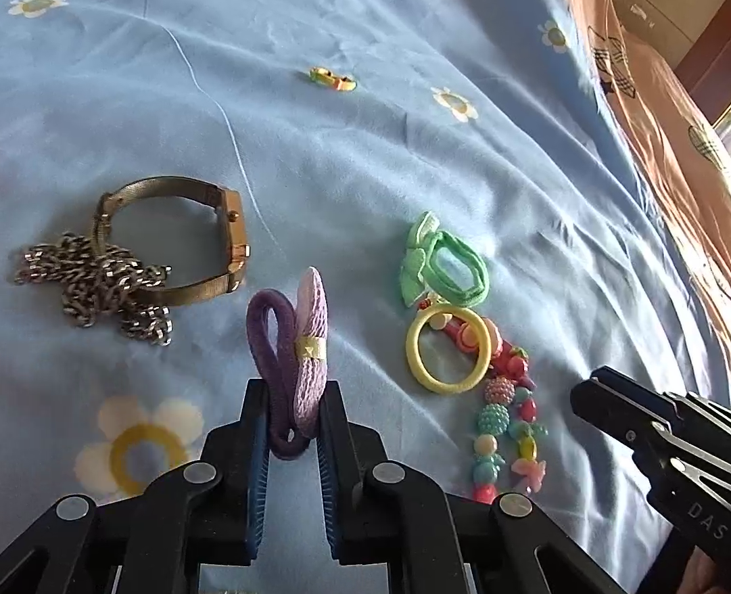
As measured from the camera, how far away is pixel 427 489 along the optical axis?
7.7 cm

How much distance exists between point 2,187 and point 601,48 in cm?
110.5

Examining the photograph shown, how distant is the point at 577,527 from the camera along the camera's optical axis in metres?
0.155

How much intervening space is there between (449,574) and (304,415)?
0.061m

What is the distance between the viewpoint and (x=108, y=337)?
12.3 cm

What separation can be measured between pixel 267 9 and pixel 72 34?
160 mm

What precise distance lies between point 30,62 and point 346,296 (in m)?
0.217

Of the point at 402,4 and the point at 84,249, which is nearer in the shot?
the point at 84,249

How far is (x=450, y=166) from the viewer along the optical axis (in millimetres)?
243

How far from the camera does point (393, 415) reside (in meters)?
0.153

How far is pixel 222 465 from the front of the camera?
0.081 meters

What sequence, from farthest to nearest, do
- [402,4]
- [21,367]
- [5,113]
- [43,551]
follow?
[402,4]
[5,113]
[21,367]
[43,551]

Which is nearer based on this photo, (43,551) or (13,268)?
(43,551)

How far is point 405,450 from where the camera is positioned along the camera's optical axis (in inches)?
5.82

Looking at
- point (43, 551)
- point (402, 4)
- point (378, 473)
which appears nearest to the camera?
point (43, 551)

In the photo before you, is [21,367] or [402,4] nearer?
[21,367]

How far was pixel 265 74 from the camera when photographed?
0.705ft

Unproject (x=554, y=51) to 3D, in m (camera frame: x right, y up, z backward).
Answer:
(0.265, 0.313, -0.440)

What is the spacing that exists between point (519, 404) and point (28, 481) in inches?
7.66

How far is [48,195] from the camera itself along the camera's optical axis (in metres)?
0.131

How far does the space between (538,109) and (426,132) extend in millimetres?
289

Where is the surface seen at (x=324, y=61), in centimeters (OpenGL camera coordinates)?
(-2.4, 16.9, -26.6)

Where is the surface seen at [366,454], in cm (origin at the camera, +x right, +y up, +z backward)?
(0.1, -3.6, -9.1)
